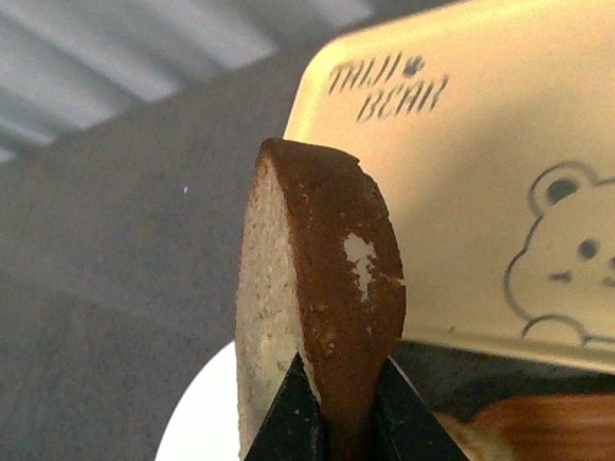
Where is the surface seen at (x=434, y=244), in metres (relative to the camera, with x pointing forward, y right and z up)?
(0.322, 0.071, -0.008)

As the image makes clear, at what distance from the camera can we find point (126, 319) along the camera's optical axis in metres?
0.503

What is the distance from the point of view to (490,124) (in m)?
0.331

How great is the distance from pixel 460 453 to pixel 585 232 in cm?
22.8

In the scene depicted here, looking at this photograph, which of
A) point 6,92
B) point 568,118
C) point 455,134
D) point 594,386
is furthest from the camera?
point 6,92

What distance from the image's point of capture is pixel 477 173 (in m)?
0.323

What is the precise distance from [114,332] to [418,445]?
0.477m

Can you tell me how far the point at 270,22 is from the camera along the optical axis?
1.629 ft

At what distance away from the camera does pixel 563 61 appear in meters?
0.315

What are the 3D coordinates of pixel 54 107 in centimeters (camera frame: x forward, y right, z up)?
(69.9, -31.3, 15.2)

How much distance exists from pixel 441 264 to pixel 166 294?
0.832 ft

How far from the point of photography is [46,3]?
52.1cm

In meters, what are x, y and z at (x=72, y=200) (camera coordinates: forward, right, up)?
(0.670, -0.277, 0.035)

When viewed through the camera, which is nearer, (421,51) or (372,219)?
(372,219)

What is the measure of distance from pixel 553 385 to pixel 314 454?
213 millimetres

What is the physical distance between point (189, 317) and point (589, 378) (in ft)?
0.959

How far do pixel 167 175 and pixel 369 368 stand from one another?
493mm

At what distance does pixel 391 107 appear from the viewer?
0.389m

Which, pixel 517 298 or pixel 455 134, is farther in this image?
pixel 455 134

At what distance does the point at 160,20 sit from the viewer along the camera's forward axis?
0.519 metres

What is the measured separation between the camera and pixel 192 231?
488 mm

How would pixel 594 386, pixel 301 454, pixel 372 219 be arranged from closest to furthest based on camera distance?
pixel 301 454 < pixel 372 219 < pixel 594 386

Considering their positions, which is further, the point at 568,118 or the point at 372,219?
the point at 568,118
